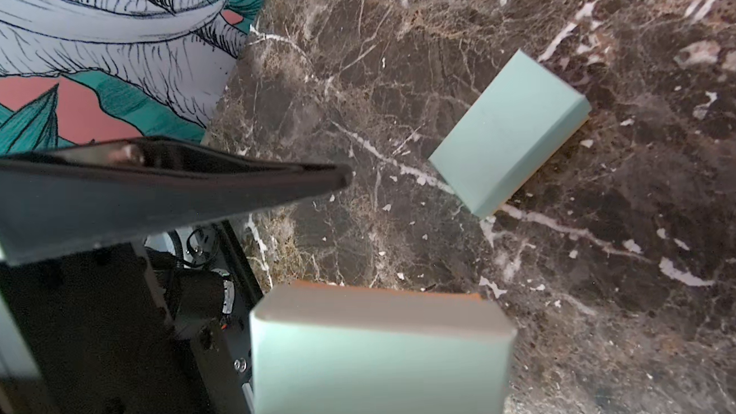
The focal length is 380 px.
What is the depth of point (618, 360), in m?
0.191
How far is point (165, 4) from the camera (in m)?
0.519
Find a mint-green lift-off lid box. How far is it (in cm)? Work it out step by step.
Location: (528, 112)
Opposite edges: (471, 106), (541, 165)
Size in pixels = √((541 - 471)² + (165 - 106)²) = 92 px
True size ≈ 5.4 cm
Depth = focal length · true size / size in pixels = 380 · 5.4 / 92 = 22.3 cm
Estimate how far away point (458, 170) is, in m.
0.237
